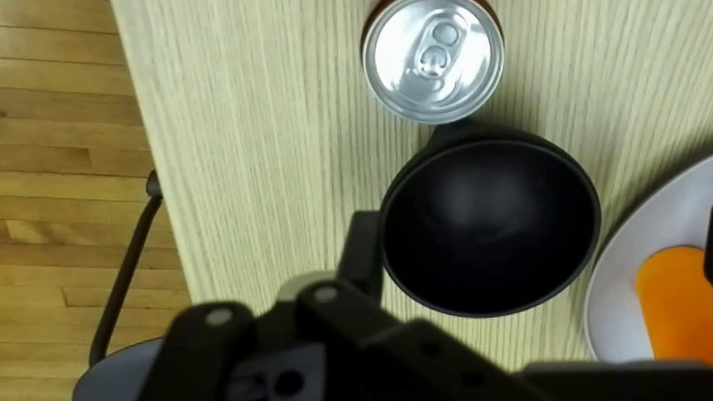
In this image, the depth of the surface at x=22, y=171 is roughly 1271 mm.
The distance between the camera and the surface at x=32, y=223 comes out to 1340 mm.
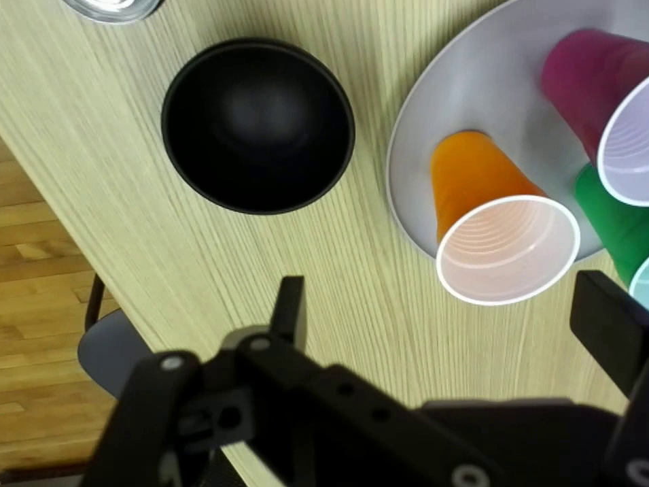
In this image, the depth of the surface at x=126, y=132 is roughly 380 mm.
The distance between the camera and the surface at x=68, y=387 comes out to 1726 mm.
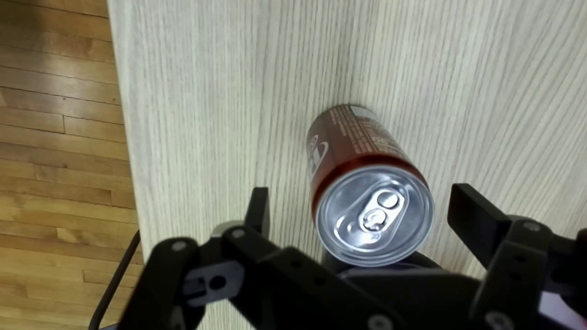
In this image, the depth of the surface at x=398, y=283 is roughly 90 mm.
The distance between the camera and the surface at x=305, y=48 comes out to 223 mm.
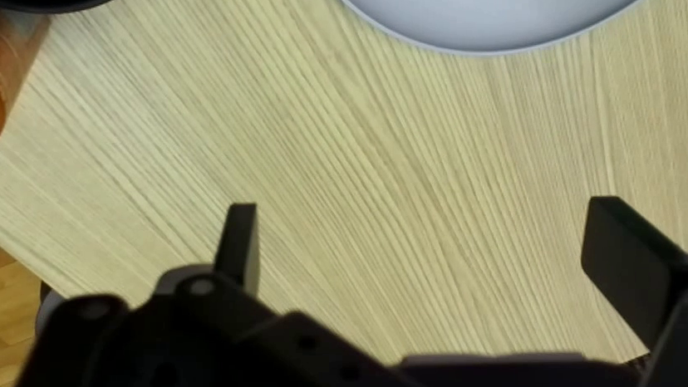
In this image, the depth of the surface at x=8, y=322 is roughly 1454 mm.
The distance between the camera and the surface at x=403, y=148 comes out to 416 mm.
